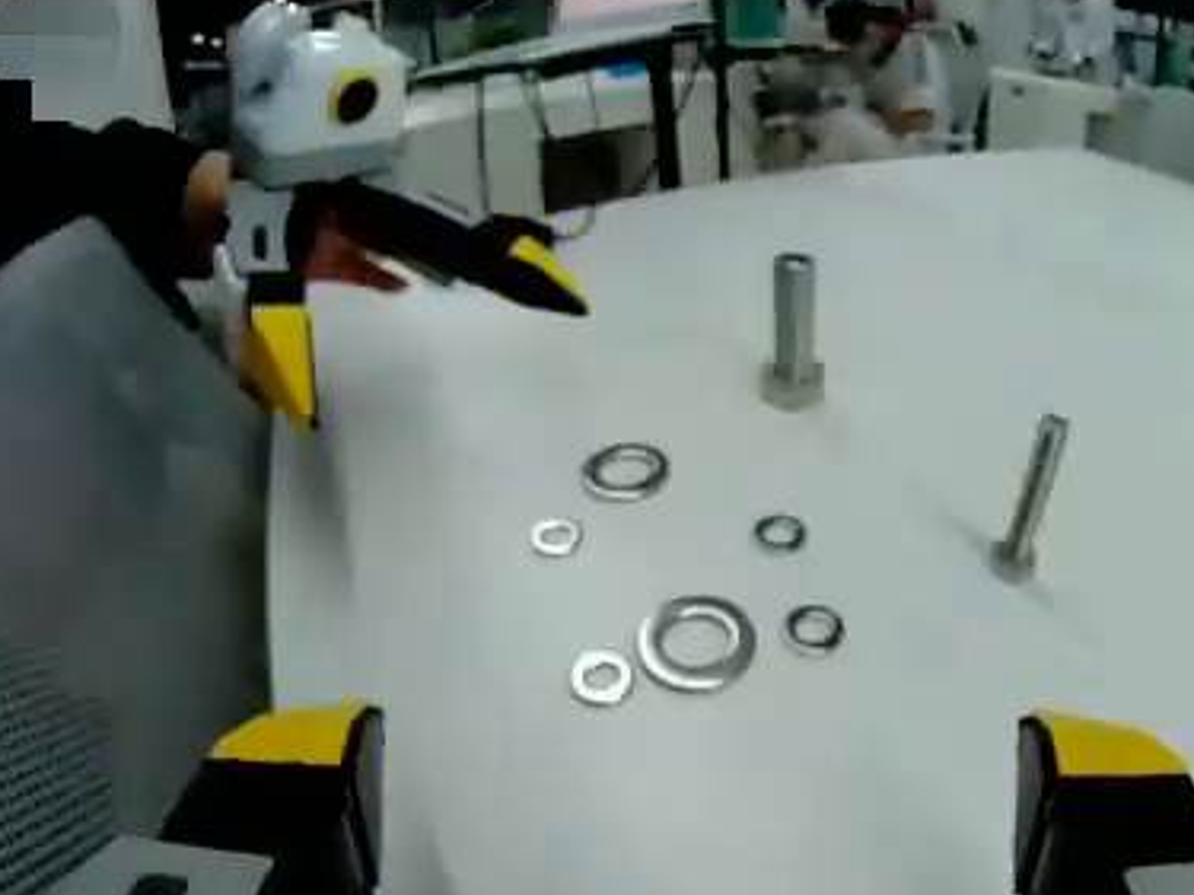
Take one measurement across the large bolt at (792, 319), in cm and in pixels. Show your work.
True size ≈ 6.9 cm
Opposite edges: (792, 253), (792, 409)
Size in the image = 409 - 253 = 156 px
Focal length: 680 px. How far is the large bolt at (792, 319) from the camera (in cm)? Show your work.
Depth = focal length · true size / size in the image = 680 · 6.9 / 156 = 30.1 cm
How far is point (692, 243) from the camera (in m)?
0.512
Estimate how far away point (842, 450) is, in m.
0.272
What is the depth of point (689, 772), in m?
0.159
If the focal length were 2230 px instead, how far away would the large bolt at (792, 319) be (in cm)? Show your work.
Depth = focal length · true size / size in the image = 2230 · 6.9 / 156 = 98.6 cm
